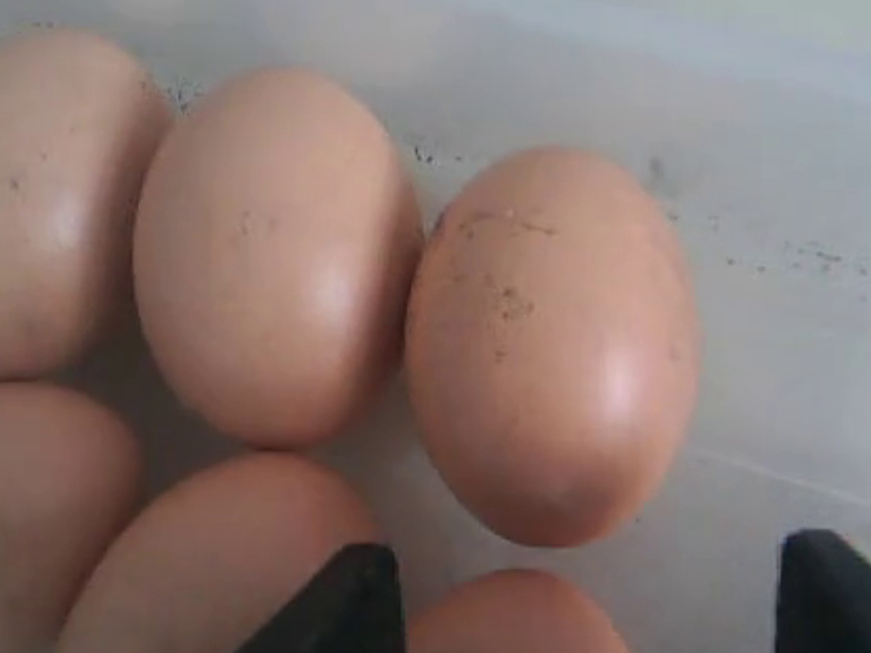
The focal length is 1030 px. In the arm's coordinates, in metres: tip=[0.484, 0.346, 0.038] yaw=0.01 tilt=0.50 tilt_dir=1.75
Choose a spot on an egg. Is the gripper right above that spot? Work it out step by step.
Egg: at (280, 225)
Going straight down, the gripper lands at: (597, 595)
Gap right in the image ≈ -0.043 m
Gap up in the image ≈ 0.048 m
Image right, in the arm's axes = (cos(yaw), sin(yaw)) = (cos(0.01), sin(0.01)) = (1.000, 0.010)
Image up, in the arm's axes = (-sin(yaw), cos(yaw)) = (-0.010, 1.000)
Move = gap right × image right + gap up × image up = -0.043 × (1.000, 0.010) + 0.048 × (-0.010, 1.000) = (-0.043, 0.048) m
Target = tip + move = (0.484, 0.346) + (-0.043, 0.048) = (0.441, 0.394) m
Distance to move = √((-0.043)² + 0.048²) = 0.064 m
Lined up (within 0.02 m)? 0.064 ≥ 0.02, so no
